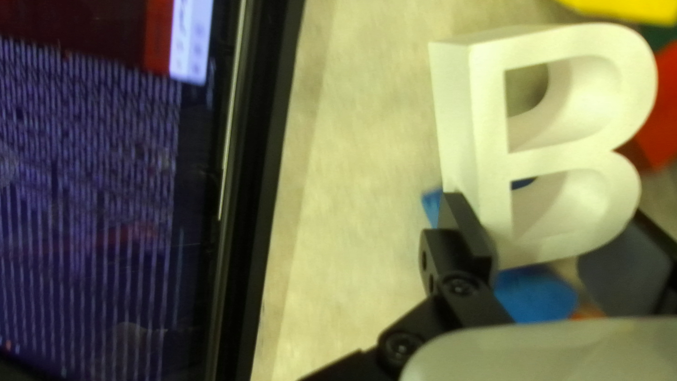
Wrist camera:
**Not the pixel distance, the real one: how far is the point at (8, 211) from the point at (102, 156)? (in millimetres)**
approx. 70 mm

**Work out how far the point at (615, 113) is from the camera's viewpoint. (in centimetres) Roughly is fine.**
approx. 13 cm

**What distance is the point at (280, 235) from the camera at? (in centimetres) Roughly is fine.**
approx. 21 cm

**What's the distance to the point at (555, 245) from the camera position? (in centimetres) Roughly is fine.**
approx. 14 cm

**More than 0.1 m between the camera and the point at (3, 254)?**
yes

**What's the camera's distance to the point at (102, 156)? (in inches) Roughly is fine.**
approx. 8 in

